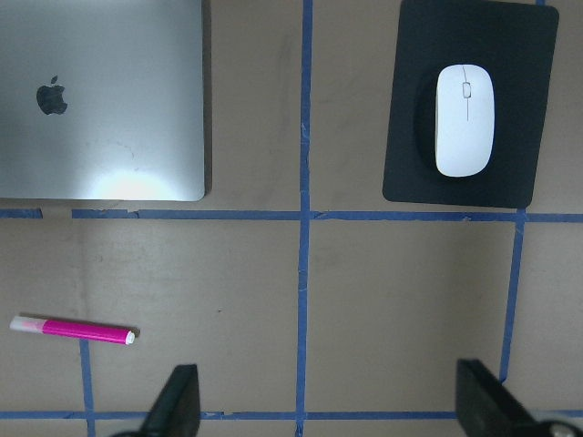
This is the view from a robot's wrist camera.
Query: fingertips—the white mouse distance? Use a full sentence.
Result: The white mouse is located 13.8 inches from the end effector's fingertips.
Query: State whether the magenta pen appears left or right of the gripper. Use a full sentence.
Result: Horizontally, the magenta pen is offset from the gripper to the left.
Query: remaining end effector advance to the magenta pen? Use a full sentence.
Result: The along-axis distance from the fingertips to the magenta pen works out to 11.7 inches.
